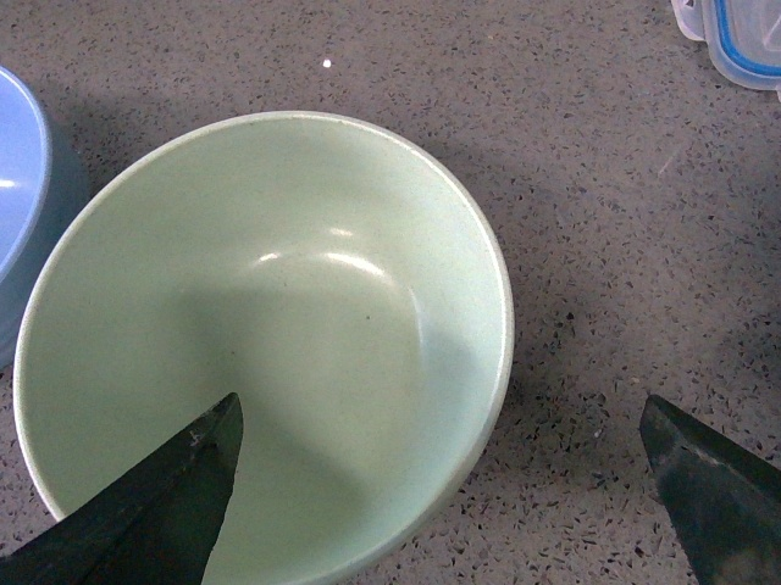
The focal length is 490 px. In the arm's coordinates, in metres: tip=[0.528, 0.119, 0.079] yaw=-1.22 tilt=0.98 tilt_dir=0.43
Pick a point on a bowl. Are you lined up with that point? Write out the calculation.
Bowl: at (291, 261)
Spot straight below the gripper: (438, 457)
Error right in the image ~ -0.054 m
Error up in the image ~ 0.071 m
Image right, in the arm's axes = (cos(yaw), sin(yaw)) = (cos(-1.22), sin(-1.22)) = (0.344, -0.939)
Image up, in the arm's axes = (-sin(yaw), cos(yaw)) = (0.939, 0.344)
Move = error right * image right + error up * image up = -0.054 * (0.344, -0.939) + 0.071 * (0.939, 0.344) = (0.048, 0.075) m
New position = tip + move = (0.528, 0.119) + (0.048, 0.075) = (0.576, 0.194) m
Distance to move = sqrt(0.048**2 + 0.075**2) = 0.089 m
Lined up (within 0.02 m)? 0.089 >= 0.02, so no
